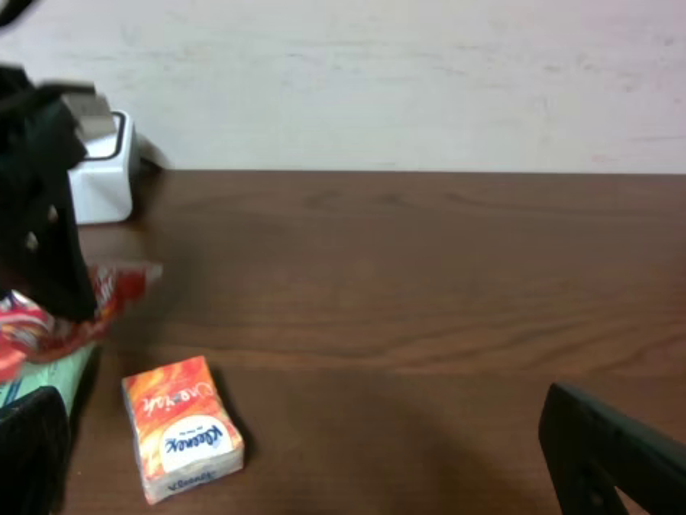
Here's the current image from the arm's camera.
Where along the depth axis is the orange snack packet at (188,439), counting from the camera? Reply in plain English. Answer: In camera coordinates, the orange snack packet at (188,439) has a depth of 242 millimetres.
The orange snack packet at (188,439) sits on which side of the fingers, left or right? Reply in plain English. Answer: In the photo, the orange snack packet at (188,439) is found to the left of the gripper.
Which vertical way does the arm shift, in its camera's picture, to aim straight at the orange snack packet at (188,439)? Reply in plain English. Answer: Going by the hand-eye camera, the hand must shift toward the orange snack packet at (188,439) down.
